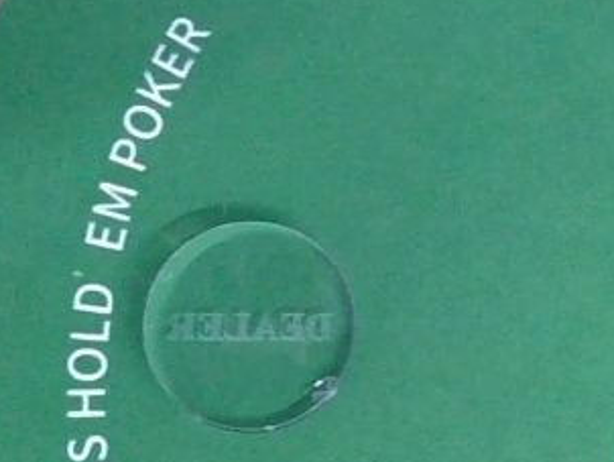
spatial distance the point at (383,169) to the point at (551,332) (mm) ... 73
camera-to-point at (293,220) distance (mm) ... 240
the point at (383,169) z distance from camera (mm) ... 242
